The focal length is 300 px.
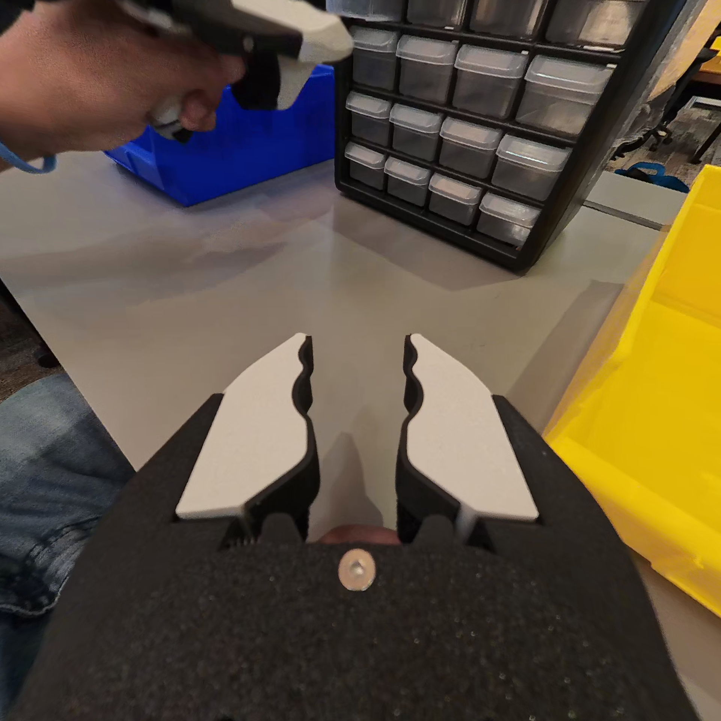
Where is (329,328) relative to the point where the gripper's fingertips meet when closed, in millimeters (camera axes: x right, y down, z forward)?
(-25, -17, 106)

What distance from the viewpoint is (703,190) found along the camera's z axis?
9.65 inches

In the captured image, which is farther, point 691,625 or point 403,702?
point 691,625

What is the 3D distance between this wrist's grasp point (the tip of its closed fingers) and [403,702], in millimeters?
118

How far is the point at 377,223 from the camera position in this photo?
0.36 m

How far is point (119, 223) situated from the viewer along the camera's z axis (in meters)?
0.33

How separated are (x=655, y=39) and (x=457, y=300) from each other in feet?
0.62

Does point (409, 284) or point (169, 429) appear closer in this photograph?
point (169, 429)

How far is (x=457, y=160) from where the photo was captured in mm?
296

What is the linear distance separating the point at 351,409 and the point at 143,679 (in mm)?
165

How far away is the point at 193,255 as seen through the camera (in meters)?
0.30

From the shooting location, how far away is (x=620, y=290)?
304mm

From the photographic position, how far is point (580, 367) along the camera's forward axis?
0.757 ft

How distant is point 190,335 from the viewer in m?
0.23

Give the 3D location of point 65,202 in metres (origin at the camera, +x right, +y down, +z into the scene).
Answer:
(-0.343, -0.184, 0.352)

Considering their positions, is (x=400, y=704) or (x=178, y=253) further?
(x=178, y=253)

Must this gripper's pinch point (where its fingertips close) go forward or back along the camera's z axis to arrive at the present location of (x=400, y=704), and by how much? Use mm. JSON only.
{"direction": "back", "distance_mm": 106}

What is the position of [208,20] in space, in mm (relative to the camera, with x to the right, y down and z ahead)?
(-77, -174, 155)

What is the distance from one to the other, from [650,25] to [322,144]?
384 millimetres

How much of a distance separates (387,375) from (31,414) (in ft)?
1.01

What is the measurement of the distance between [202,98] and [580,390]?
0.29 meters

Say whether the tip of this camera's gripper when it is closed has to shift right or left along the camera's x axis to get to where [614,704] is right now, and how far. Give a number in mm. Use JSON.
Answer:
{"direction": "right", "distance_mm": 32}

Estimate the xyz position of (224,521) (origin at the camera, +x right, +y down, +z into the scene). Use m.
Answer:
(-0.027, 0.032, 0.060)

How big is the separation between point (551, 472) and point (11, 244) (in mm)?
467

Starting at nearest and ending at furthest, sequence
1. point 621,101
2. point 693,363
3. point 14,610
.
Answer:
point 14,610
point 621,101
point 693,363

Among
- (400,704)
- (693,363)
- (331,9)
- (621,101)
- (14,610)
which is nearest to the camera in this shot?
(400,704)

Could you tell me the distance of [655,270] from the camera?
0.14 meters
